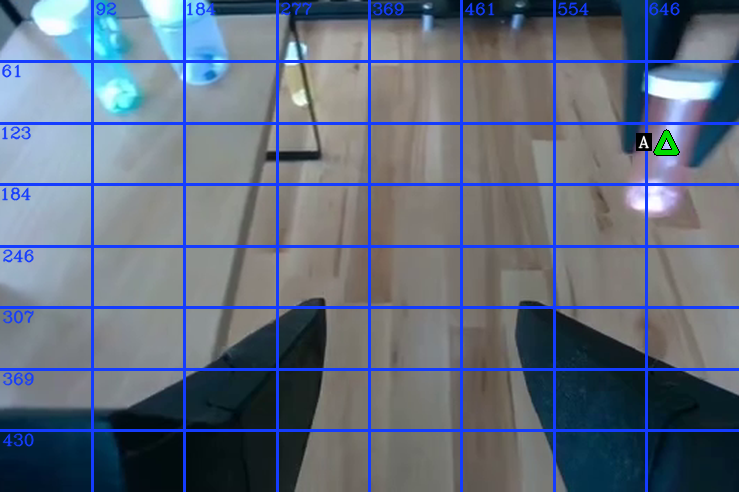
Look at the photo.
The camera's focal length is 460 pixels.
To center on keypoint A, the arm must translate right.
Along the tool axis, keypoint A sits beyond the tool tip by 9.2 cm.
